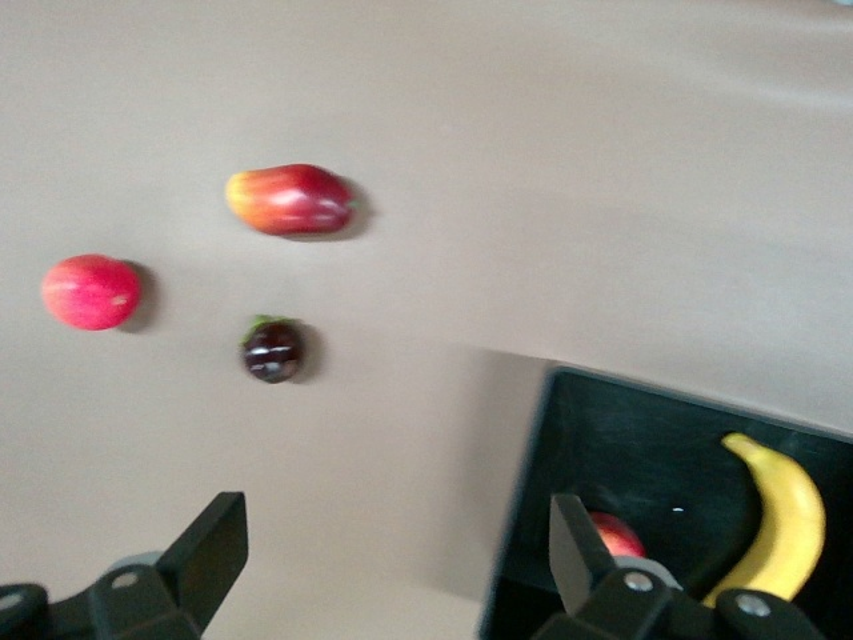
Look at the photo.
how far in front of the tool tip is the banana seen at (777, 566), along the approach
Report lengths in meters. 0.255 meters
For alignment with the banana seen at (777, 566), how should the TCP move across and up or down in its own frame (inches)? right 11.9 inches, down 6.4 inches
